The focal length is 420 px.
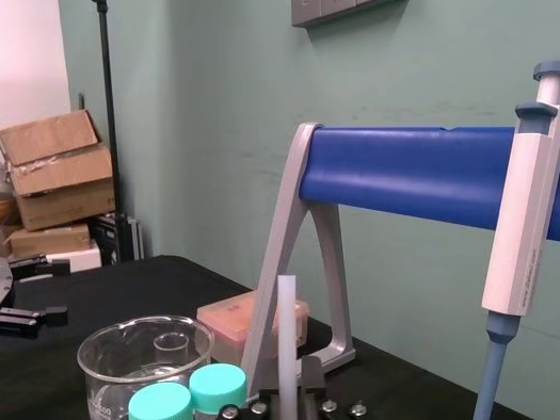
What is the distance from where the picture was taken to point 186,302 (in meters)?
0.660

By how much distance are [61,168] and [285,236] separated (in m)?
1.633

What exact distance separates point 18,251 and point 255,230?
1114mm

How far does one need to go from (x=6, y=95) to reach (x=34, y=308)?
217.8 cm

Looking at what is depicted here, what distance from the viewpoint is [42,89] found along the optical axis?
2.410 meters

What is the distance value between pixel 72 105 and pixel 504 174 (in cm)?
268.2

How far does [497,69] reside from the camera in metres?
0.632

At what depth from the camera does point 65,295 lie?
689mm

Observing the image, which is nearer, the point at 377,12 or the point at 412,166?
the point at 412,166

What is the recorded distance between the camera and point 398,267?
0.803 m

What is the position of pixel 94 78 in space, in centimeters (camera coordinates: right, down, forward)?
(-94.0, -66.7, 210.1)

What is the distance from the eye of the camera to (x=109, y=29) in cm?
180.6

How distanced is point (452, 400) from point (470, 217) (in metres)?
0.234

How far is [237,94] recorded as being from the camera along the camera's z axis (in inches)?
44.95

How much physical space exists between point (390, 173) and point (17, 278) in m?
0.386

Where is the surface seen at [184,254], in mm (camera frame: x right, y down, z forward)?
(-352, 163, 1521)

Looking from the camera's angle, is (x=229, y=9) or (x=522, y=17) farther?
(x=229, y=9)

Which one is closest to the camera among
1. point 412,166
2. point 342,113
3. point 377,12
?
point 412,166

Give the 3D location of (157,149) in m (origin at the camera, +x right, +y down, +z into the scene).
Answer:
(-0.469, -0.229, 1.593)

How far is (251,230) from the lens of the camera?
117.0 cm

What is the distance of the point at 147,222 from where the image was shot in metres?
1.762

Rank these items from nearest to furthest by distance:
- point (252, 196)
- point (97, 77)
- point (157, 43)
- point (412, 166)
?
point (412, 166) → point (252, 196) → point (157, 43) → point (97, 77)
